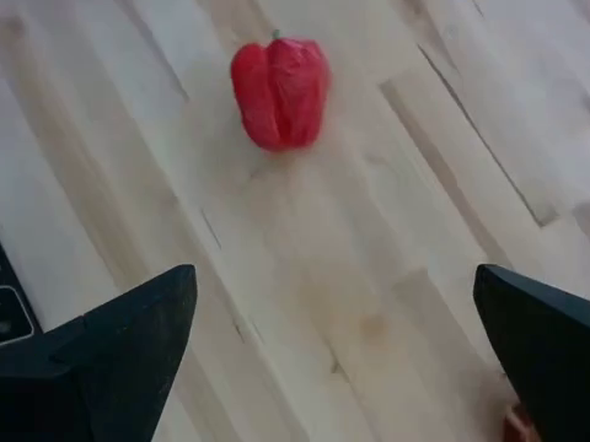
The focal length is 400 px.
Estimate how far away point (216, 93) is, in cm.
31.8
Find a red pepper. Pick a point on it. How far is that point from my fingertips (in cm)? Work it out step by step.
Where the fingertips would meet: at (346, 290), depth: about 10.9 cm
Red pepper: at (278, 71), depth: about 25.5 cm
Ahead = object depth - fingertip depth = 25.5 - 10.9 = 14.6 cm
Right of the fingertips: about -2.9 cm
Down from the fingertips: about -11.4 cm
Straight-line distance = sqrt(ahead^2 + right^2 + down^2) = sqrt(14.6^2 + (-2.9)^2 + (-11.4)^2) = 18.7 cm
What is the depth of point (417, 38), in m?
0.31
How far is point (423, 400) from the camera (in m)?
0.28
